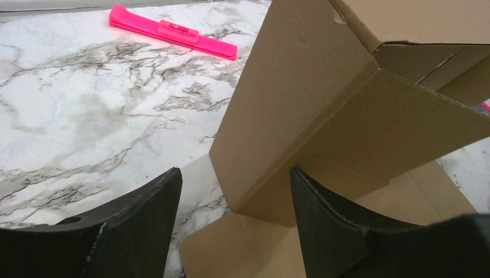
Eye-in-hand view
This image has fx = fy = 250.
<question>What's the distance from the claw tips to the box at pixel x=337, y=112? Roughly is fine.</question>
<answer>7 cm.</answer>
